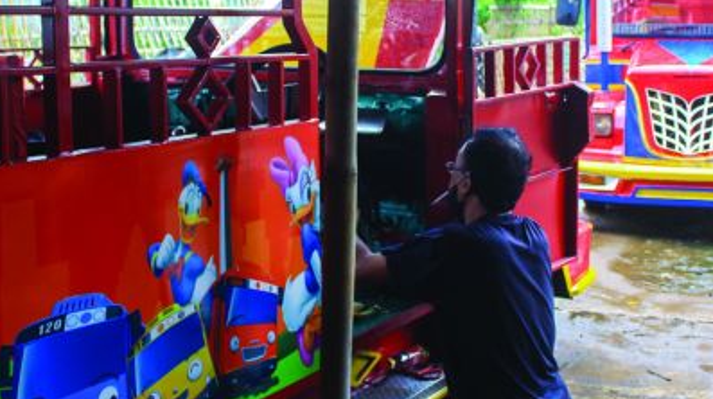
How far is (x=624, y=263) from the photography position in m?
7.38

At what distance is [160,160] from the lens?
2672 millimetres

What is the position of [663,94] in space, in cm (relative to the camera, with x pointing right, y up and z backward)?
(239, 82, -795)

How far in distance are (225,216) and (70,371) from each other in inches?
24.8

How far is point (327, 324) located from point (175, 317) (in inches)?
20.4

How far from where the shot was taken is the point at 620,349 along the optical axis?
5.47 meters

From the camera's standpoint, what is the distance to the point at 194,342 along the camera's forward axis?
9.34 ft

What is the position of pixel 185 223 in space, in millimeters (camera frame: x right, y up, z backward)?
(-454, -64, -2768)

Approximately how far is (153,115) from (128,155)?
160 millimetres

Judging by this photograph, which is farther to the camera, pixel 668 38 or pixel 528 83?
pixel 668 38

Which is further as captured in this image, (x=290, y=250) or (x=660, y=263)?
(x=660, y=263)

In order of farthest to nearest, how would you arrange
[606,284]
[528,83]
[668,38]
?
[668,38]
[606,284]
[528,83]

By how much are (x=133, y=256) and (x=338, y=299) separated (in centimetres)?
56

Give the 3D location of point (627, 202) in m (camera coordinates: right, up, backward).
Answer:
(2.11, -0.02, -7.97)

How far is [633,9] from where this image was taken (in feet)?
29.6

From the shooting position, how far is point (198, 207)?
2801 mm

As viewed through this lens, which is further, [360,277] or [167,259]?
[360,277]

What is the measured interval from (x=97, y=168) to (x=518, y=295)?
1.33 m

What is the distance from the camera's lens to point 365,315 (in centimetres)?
385

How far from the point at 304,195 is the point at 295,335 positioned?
0.44 metres

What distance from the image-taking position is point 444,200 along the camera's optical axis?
391cm

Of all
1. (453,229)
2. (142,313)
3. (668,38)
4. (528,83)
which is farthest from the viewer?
(668,38)

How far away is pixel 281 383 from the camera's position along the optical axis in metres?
3.20
